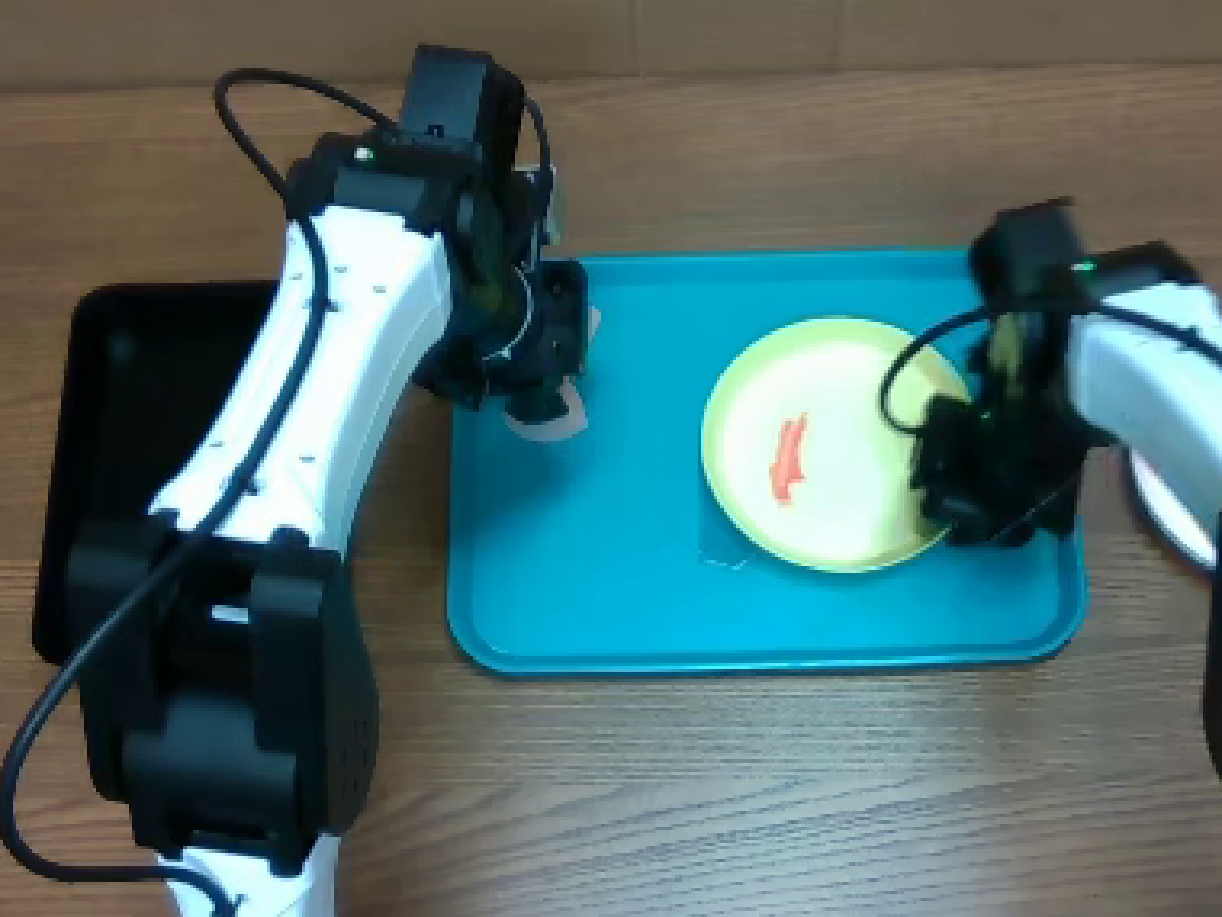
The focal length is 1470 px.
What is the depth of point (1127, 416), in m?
0.659
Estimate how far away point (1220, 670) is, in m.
0.565
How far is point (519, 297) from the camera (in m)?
0.769
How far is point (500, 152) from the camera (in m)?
0.728
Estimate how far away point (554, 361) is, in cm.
80.1
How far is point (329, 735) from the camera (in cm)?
52.1
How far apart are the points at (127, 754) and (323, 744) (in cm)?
7.7
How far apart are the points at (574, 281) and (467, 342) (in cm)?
7.8
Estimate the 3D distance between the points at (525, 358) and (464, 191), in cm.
17.1
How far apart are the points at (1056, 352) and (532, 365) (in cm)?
28.1
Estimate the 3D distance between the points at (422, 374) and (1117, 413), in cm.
37.7
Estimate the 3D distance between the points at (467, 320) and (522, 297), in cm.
4.7
